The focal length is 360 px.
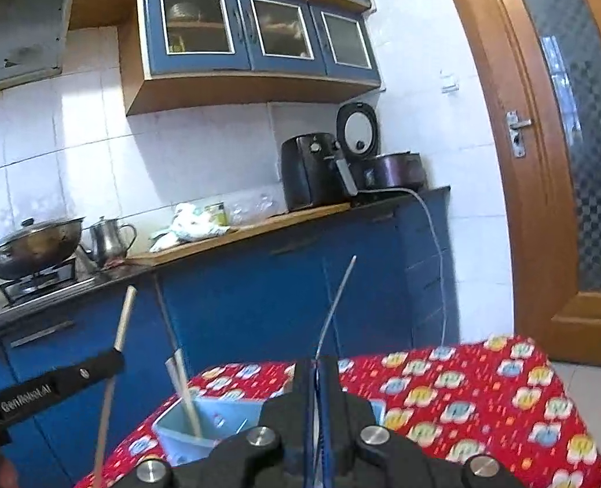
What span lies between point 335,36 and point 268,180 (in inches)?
28.60

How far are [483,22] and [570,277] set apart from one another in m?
1.07

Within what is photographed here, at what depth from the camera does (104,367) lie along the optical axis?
0.20 meters

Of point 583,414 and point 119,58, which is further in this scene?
point 119,58

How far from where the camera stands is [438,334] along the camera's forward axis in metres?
1.44

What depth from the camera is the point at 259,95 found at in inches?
54.73

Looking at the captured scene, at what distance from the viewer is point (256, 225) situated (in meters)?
0.92

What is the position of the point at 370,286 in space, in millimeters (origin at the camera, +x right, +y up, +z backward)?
(233, -141, -1158)

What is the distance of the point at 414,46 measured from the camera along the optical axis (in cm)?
138.1

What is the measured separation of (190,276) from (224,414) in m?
0.52

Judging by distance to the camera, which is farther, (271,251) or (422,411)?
(271,251)

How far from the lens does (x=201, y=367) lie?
777 mm

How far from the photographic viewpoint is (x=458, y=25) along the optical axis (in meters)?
1.19

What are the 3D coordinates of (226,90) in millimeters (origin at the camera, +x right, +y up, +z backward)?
(-276, 580, -1224)

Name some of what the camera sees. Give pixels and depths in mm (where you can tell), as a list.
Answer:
- tabletop (473, 396): 360 mm
- blue bin (184, 434)

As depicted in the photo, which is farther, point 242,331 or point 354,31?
point 354,31

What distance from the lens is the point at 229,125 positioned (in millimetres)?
1409

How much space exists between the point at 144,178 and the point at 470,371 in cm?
118.9
